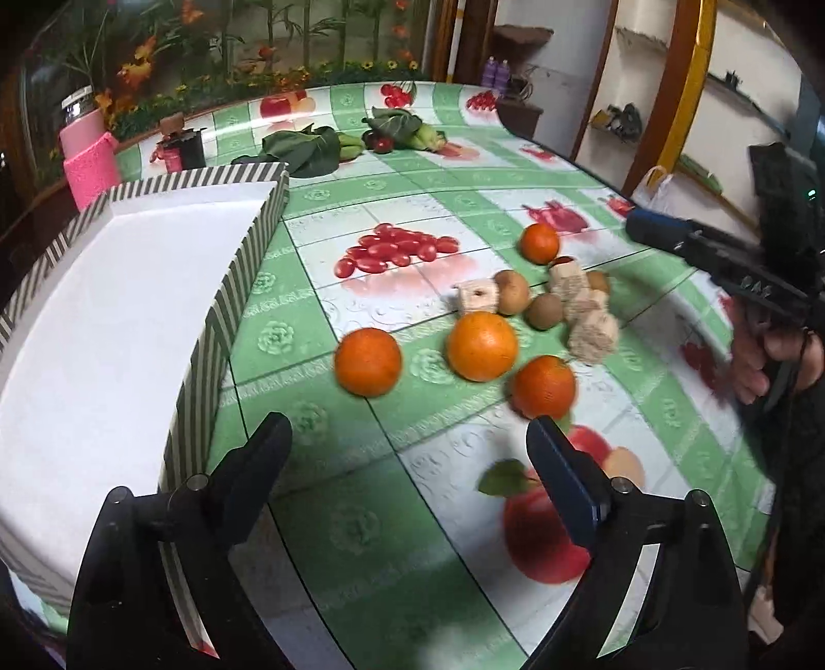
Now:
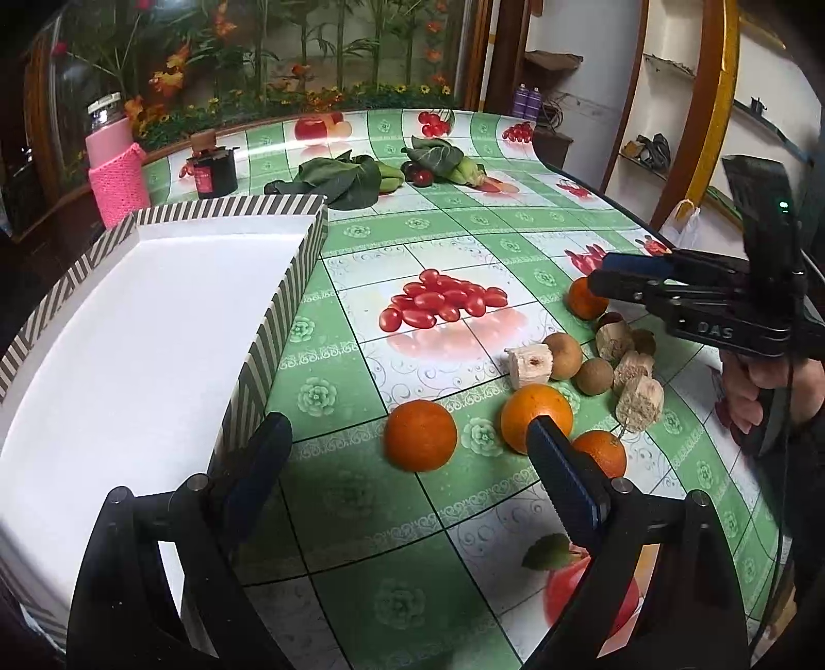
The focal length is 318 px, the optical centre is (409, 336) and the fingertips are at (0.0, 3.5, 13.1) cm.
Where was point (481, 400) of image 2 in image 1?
[430, 333]
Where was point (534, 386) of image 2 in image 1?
[479, 315]
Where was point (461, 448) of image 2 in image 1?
[411, 376]
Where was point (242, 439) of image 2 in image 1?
[209, 378]
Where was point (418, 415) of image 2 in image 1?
[370, 347]
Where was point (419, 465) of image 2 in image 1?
[370, 392]
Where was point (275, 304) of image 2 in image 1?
[238, 258]
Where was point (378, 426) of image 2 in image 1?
[331, 359]
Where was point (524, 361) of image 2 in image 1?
[468, 292]
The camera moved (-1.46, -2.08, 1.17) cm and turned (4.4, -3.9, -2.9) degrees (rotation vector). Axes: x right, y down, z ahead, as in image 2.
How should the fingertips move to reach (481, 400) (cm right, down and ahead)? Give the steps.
Match in image 1: (430, 333)
Lens distortion: small
Without the rotation = (430, 333) rotated by (-4.4, 3.9, 2.9) degrees = (451, 359)
Shift in y = 359 - 400 = -41 px
Pixels from centre = 359 - 336 = 23 px
Depth = (focal length · move down - pixels from centre · move ahead) / shift = (318 · (-2.08) - 23 · 1.17) / (-41) = (-661.44 - 26.91) / (-41) = -688.35 / (-41) = 16.8 cm
Right of the camera ≈ 3.9 cm
Down from the camera ≈ 3.5 cm
From the fingertips = (right, down, depth) - fingertips = (3.9, 3.5, 16.8) - (0.0, 3.5, 13.1) = (3.9, 0.0, 3.7) cm
Between the fingers? no
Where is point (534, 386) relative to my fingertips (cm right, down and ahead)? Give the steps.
Match in image 1: (479, 315)
Lens distortion: too large to triangulate
Depth by eye ≈ 13.5 cm
Right of the camera ≈ 5.7 cm
Down from the camera ≈ 2.3 cm
From the fingertips = (right, down, depth) - fingertips = (5.7, 2.3, 13.5) - (0.0, 3.5, 13.1) = (5.7, -1.2, 0.4) cm
Between the fingers? no
